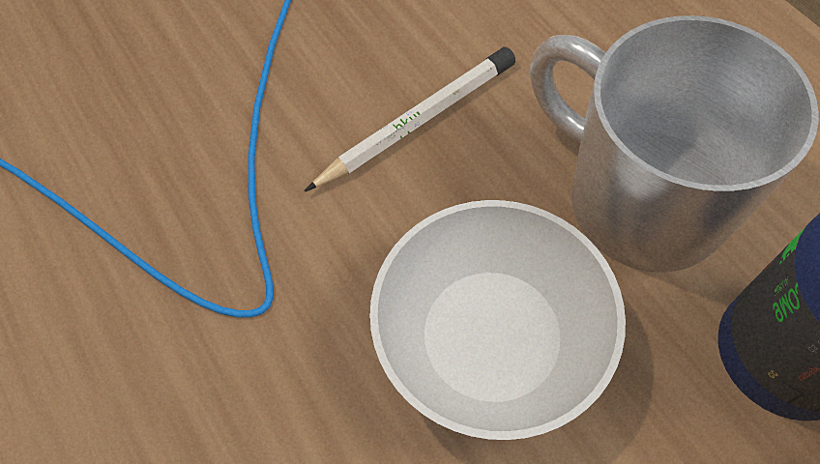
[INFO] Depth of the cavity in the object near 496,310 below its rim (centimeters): 2.7
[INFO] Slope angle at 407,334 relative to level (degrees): 53
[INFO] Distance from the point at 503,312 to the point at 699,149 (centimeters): 11.7
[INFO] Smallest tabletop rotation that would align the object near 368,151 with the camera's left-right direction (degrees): 38
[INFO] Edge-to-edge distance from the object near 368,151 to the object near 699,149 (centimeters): 3.5
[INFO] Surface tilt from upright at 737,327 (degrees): 0
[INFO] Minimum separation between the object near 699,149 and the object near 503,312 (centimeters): 1.3
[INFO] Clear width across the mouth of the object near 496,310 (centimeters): 8.5
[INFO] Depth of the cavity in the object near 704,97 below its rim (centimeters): 6.6
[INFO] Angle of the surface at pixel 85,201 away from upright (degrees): 90
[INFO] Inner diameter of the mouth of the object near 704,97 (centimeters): 7.0
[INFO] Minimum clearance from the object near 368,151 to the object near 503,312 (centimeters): 5.7
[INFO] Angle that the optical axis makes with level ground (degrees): 63
